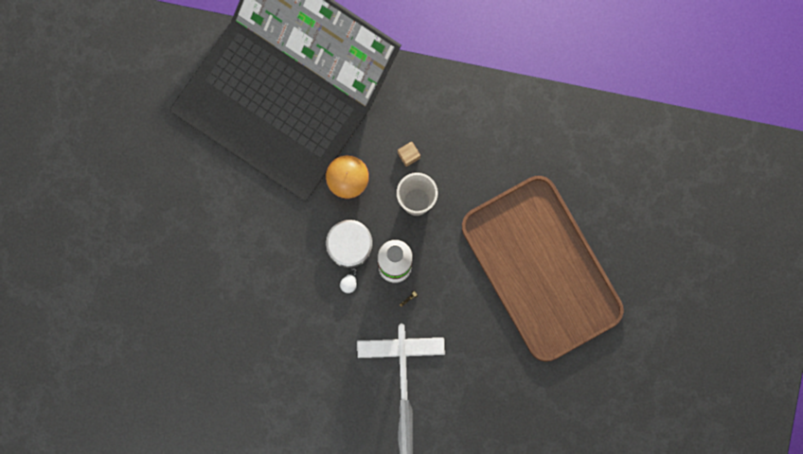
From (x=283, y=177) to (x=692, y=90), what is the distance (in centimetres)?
131.7

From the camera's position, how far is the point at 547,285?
4.542 metres

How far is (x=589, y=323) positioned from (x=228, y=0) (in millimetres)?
1436

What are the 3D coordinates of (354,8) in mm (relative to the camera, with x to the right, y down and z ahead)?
(-106, -495, 5545)

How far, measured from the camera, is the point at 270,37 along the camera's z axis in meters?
4.582

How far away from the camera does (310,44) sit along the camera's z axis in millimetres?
4544

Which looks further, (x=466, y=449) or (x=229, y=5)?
(x=229, y=5)

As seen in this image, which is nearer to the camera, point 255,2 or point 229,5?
point 255,2

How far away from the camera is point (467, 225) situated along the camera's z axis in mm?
4558

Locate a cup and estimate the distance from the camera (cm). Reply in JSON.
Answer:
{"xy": [417, 193], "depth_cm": 456.6}

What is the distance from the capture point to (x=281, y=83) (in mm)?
4588

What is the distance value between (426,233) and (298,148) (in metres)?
0.286

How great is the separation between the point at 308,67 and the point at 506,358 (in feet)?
2.164

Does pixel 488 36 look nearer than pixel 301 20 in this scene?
No

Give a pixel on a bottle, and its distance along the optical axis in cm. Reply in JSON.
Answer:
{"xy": [395, 261], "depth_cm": 437.8}

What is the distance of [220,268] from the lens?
4547mm

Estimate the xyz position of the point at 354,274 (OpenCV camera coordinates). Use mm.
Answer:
(-87, 89, 4528)

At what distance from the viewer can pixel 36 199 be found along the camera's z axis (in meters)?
4.566

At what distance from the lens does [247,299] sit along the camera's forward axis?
4.539 meters
